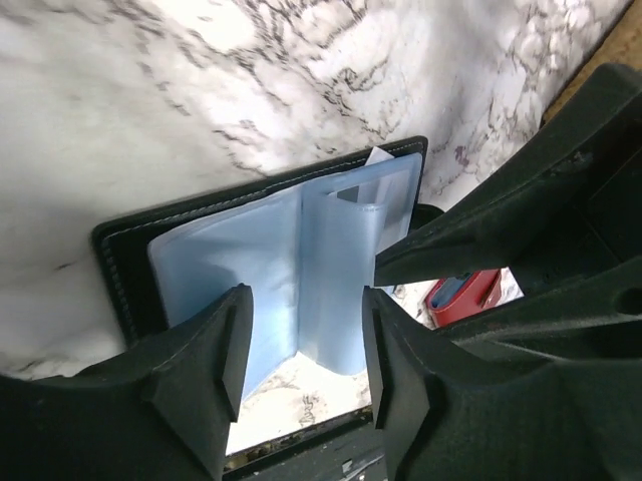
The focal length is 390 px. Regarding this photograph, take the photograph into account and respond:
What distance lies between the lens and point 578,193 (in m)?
0.163

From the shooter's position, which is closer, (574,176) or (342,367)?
(574,176)

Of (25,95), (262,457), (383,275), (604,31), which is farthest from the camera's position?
(604,31)

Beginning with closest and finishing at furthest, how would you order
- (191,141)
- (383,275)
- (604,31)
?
(191,141)
(383,275)
(604,31)

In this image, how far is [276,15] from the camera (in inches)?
4.70

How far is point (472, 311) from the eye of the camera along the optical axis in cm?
33.7

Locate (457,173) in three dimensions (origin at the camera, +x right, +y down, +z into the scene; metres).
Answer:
(0.085, -0.046, 0.250)

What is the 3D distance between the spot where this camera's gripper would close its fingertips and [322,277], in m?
0.023

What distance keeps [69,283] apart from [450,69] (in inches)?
7.33

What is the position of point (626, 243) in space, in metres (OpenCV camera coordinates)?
(0.113, -0.001, 0.146)

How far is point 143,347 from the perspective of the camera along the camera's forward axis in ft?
0.284

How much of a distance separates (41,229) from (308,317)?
4.53 inches

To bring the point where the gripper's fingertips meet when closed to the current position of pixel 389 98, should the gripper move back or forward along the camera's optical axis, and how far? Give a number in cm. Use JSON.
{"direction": "forward", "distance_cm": 2.3}

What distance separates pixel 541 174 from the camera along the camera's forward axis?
0.149 metres

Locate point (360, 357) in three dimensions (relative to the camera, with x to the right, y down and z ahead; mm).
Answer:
(18, 54, 190)

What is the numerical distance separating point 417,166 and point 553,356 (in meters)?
0.103

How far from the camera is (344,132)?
0.536 feet

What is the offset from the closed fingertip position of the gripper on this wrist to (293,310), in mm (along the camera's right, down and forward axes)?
(-8, 12, 37)

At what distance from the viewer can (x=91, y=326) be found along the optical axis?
0.412ft

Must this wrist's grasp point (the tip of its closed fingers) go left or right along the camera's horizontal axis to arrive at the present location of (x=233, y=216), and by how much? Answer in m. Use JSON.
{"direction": "left", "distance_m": 0.025}

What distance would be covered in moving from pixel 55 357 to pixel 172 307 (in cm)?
3.9

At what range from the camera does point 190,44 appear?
0.350 ft

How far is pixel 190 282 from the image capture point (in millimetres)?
129

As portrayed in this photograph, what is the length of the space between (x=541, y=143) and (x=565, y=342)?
0.253ft

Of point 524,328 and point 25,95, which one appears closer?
point 25,95

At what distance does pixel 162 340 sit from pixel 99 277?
0.146 feet

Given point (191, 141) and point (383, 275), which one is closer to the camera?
point (191, 141)
